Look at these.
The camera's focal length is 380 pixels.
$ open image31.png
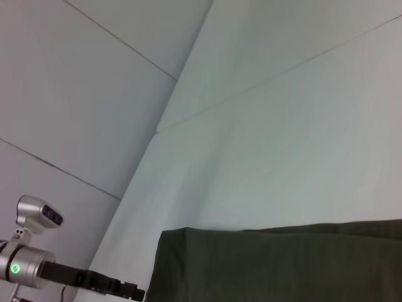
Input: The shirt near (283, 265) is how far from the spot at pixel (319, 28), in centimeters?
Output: 39 cm
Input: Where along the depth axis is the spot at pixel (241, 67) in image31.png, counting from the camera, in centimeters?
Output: 80 cm
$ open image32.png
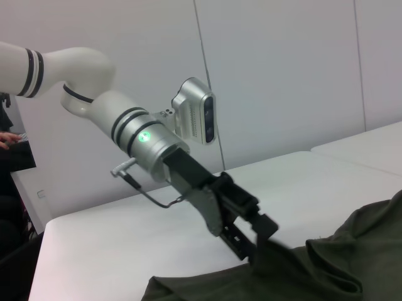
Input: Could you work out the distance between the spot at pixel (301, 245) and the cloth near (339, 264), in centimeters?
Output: 8 cm
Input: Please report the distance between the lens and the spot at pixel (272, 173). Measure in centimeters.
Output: 81 cm
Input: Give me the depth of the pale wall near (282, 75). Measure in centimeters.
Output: 94 cm
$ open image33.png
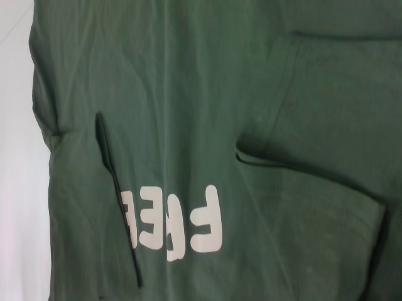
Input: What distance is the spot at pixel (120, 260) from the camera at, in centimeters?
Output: 36 cm
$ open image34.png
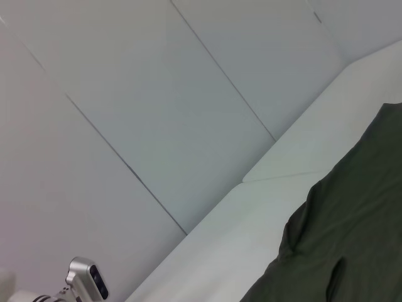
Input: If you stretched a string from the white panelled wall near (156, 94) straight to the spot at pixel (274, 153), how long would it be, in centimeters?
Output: 37 cm
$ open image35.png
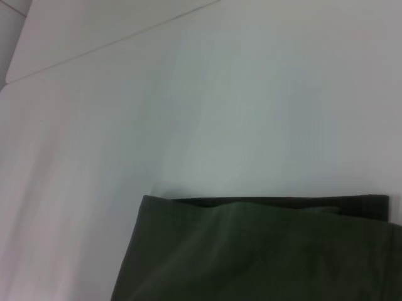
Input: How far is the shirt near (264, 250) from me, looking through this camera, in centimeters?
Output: 31 cm
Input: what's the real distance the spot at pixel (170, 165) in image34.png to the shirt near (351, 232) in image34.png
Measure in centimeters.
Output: 61 cm
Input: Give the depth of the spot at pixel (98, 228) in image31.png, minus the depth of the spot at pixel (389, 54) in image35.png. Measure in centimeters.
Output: 71 cm
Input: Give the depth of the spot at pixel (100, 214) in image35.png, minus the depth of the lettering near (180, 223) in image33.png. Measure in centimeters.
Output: 19 cm
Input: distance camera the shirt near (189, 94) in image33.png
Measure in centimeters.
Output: 30 cm
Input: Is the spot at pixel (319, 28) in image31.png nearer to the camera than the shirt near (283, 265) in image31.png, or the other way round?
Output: the shirt near (283, 265) in image31.png
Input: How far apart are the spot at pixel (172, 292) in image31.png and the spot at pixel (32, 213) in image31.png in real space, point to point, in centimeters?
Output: 25 cm
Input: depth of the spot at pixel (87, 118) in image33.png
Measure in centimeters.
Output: 42 cm
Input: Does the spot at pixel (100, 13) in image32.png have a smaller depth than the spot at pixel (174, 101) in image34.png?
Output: yep
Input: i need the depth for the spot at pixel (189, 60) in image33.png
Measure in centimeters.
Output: 30 cm
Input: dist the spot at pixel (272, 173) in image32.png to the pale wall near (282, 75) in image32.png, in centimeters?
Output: 27 cm
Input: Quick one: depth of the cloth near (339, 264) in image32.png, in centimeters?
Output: 41 cm
